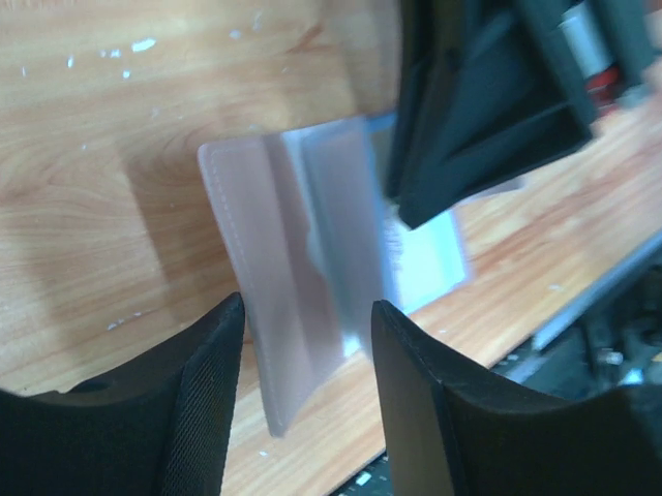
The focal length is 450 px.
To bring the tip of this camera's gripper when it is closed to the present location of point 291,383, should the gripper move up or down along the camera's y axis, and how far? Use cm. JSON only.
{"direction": "down", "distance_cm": 3.3}

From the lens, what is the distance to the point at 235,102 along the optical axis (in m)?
0.183

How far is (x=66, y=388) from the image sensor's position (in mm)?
150

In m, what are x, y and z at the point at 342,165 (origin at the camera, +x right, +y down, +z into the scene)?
(0.005, -0.035, 0.190)

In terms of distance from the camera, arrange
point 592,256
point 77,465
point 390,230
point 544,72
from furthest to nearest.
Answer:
point 592,256 → point 390,230 → point 544,72 → point 77,465

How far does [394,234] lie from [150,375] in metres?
0.157

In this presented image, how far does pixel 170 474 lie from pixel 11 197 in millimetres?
119

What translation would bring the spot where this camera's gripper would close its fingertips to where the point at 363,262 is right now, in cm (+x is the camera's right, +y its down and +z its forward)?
(2.1, -1.4, 4.4)

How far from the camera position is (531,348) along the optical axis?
0.995ft

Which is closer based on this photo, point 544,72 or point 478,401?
point 478,401

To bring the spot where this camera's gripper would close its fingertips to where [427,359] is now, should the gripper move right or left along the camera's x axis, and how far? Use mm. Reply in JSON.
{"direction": "right", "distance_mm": 28}

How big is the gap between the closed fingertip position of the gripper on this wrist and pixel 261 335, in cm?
2.2

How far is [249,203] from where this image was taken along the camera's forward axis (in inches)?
6.36

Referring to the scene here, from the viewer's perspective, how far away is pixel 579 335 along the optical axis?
1.105 ft

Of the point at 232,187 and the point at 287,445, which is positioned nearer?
the point at 232,187

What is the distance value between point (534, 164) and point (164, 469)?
16.4cm

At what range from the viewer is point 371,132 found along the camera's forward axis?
0.214 metres

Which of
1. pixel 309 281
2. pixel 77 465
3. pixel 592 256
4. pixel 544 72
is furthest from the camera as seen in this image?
pixel 592 256

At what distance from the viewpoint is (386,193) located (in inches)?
8.45

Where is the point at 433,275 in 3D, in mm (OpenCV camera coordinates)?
(55, 15, 242)

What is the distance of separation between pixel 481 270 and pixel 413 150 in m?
0.121

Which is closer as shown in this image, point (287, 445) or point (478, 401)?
point (478, 401)

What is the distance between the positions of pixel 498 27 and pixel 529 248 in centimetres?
19.3

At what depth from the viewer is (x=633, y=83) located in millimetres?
149

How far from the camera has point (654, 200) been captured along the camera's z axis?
40.0 centimetres

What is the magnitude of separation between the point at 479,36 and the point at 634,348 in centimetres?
33.5

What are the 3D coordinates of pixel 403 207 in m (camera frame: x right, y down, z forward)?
(0.031, -0.018, 0.195)
